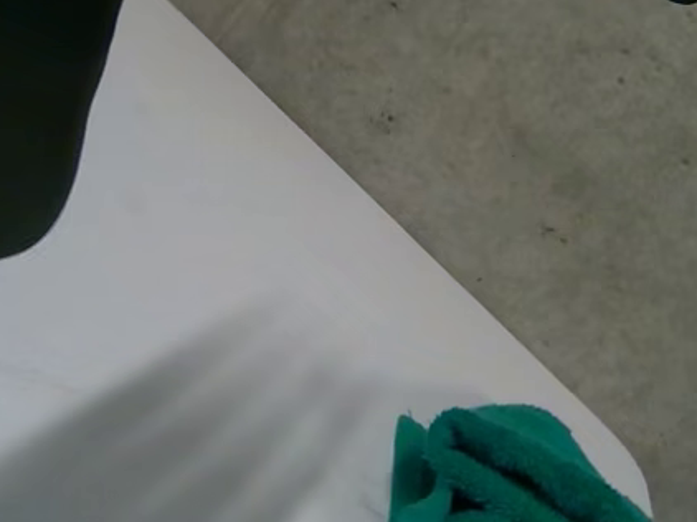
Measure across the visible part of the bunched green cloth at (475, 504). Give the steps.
Real size ≈ 12.1 cm
Opposite edges: (390, 504), (635, 504)
Size in the image = 635 − 390 = 245 px
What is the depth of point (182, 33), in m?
0.68
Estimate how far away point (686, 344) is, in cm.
64.8
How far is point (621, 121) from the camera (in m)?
0.63
